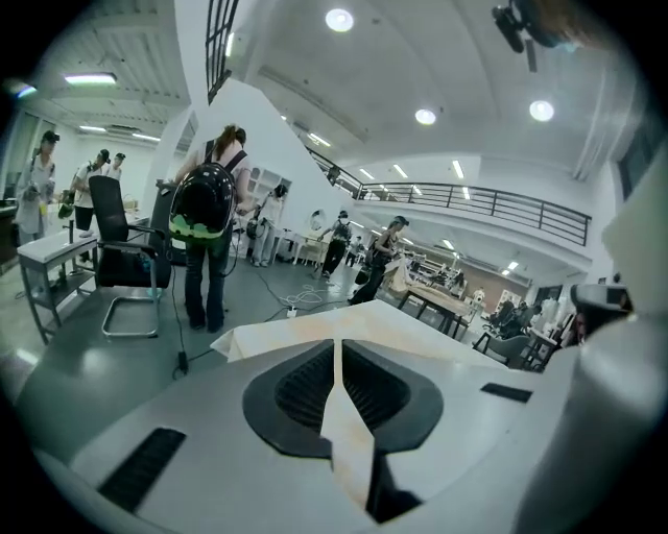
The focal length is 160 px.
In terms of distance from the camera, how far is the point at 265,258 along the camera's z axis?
285.9cm

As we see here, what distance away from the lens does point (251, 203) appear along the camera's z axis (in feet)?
9.27

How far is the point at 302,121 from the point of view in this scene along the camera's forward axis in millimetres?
5618

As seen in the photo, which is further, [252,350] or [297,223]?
[297,223]

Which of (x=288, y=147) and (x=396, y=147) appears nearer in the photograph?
(x=288, y=147)

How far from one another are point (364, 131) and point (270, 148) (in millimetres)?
4836

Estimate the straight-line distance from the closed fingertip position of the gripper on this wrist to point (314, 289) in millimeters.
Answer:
2619

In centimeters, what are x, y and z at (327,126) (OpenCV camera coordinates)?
(-42.8, -616.1, 573.2)

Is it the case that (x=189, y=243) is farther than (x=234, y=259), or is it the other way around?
(x=234, y=259)

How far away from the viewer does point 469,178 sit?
4989mm

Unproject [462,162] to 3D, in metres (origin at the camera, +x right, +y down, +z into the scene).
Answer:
(4.753, -3.868, 4.388)

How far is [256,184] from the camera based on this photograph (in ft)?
9.09

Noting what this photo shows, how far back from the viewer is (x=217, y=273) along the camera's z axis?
3.316ft

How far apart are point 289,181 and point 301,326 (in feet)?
11.89

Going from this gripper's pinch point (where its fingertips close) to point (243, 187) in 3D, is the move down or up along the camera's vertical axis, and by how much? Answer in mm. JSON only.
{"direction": "up", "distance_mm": 568}

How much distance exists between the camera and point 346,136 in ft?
19.79

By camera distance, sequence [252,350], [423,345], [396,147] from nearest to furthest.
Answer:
[252,350]
[423,345]
[396,147]

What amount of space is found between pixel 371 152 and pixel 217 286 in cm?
774.2

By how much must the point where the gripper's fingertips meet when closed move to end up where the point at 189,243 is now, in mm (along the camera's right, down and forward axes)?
(-974, -191, 702)

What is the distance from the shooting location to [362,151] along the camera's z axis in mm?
6513

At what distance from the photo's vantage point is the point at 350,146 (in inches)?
264.85

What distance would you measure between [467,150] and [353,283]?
5.29m

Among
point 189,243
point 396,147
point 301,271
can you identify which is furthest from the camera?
point 396,147

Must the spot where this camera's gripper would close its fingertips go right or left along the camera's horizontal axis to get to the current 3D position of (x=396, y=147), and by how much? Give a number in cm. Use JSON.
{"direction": "right", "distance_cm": 232.8}

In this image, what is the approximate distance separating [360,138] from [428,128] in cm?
303.8

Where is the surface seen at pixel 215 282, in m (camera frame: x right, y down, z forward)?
(-0.911, 0.134, 1.016)

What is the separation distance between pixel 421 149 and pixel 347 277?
17.075 feet
